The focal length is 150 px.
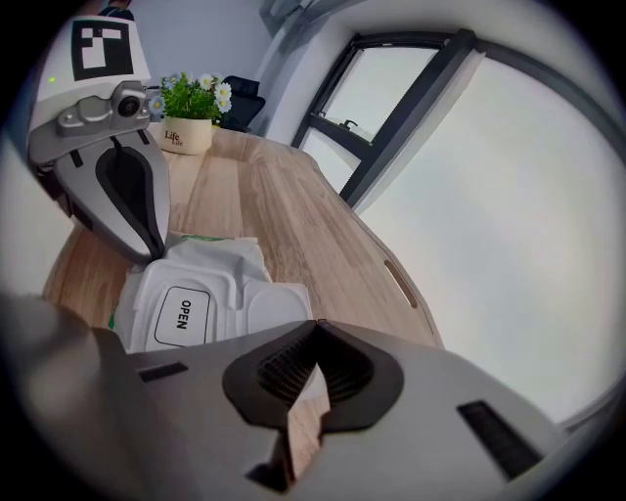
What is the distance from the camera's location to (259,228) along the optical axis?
20.0 centimetres

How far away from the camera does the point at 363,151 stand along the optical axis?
0.67 m

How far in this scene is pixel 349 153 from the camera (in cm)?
76.6

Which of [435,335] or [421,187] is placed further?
[421,187]

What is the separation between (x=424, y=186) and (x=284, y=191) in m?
0.60

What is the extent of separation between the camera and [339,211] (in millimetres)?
358

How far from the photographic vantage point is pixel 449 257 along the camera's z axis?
18.45 inches

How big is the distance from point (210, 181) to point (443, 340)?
925 millimetres

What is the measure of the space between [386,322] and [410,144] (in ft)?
2.51

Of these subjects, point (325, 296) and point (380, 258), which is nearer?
point (325, 296)

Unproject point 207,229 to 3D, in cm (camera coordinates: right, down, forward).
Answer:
(-13.5, -2.4, 15.8)

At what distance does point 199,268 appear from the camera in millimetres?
88

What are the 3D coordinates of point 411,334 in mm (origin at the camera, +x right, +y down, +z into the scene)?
(158, 144, 205)

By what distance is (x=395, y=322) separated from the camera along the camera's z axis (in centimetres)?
20.7

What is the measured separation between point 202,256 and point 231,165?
0.907ft

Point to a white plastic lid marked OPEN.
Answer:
(181,313)

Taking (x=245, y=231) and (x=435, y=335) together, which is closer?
(x=245, y=231)

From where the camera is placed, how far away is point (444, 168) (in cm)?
44.8
